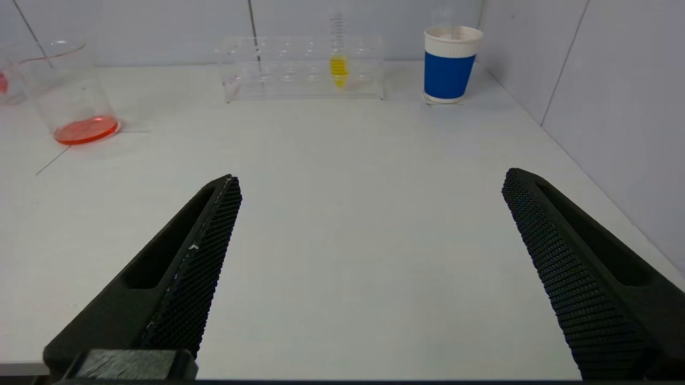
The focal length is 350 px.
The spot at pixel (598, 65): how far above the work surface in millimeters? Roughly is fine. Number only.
96
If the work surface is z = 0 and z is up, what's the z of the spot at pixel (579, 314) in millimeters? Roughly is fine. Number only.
139
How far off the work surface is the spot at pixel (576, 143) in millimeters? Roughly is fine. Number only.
18
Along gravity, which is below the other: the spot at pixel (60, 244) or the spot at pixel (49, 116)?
spot at pixel (60, 244)
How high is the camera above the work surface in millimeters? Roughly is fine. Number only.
215
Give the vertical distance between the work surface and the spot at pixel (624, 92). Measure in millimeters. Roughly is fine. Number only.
88
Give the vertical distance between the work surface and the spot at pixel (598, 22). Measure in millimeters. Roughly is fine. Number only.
129
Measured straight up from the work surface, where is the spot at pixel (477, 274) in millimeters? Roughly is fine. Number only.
0
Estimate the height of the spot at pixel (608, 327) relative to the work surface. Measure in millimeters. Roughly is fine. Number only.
146
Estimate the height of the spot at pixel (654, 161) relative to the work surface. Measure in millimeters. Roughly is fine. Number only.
54
